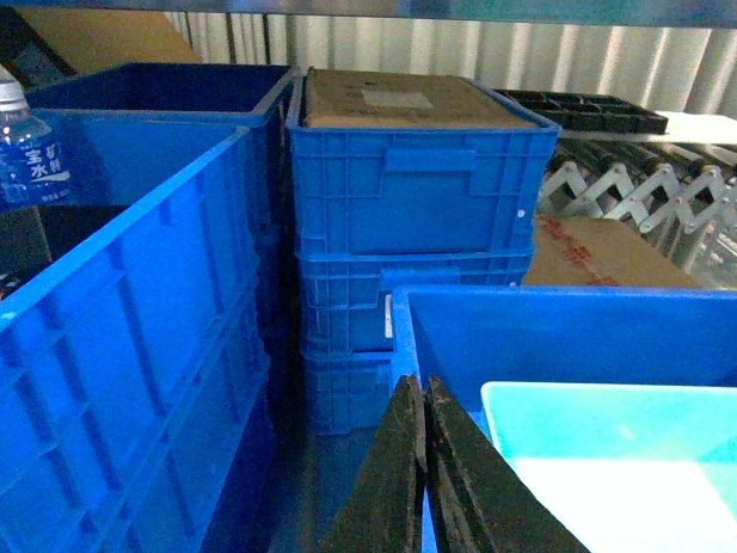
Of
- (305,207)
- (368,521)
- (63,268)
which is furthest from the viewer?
(305,207)

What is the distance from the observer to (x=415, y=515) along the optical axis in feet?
0.252

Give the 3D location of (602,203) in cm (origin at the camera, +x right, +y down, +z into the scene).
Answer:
(53.4, -16.6, 110.4)

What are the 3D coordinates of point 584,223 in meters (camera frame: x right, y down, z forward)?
(0.465, -0.113, 1.042)

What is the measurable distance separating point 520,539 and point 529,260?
616 mm

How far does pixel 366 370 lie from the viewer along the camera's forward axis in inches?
28.39

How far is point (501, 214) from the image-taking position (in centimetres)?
60.8

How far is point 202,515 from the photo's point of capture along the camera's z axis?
445mm

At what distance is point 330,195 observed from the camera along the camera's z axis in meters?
0.569

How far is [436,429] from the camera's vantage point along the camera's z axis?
0.086 m

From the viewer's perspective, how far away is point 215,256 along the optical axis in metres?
0.452

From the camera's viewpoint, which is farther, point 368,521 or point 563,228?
point 563,228

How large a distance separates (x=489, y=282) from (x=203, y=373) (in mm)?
381

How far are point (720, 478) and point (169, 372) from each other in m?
0.547

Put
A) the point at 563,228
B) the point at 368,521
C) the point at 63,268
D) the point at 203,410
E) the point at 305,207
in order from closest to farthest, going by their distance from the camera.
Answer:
the point at 368,521
the point at 63,268
the point at 203,410
the point at 305,207
the point at 563,228

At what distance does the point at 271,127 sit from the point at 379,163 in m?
0.150

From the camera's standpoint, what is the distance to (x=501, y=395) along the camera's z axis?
1.540ft

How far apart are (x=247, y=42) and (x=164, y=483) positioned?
1.301 metres

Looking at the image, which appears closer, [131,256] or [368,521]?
[368,521]

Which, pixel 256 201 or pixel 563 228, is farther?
pixel 563 228

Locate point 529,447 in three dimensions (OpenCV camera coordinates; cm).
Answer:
(16.9, 17.9, 50.3)

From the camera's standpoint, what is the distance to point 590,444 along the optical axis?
1.652 feet

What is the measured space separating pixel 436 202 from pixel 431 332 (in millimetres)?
165
